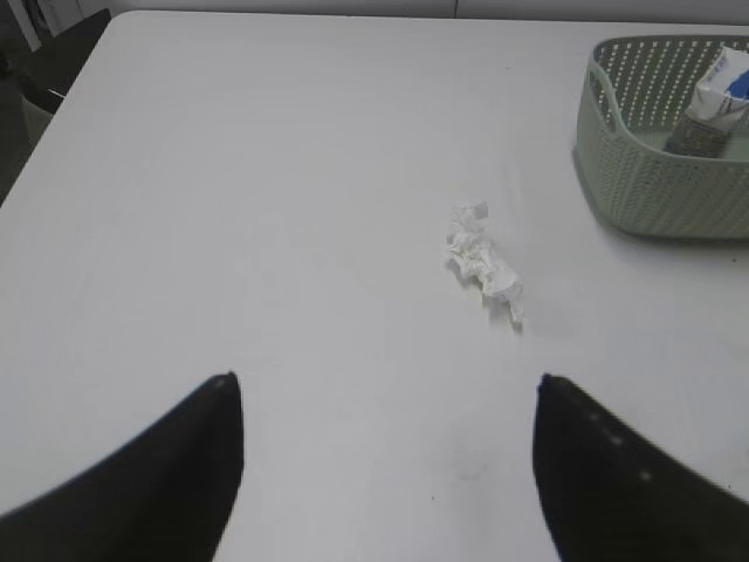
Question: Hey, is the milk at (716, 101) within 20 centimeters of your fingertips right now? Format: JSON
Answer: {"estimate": false}

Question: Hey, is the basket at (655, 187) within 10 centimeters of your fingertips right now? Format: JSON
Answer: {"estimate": false}

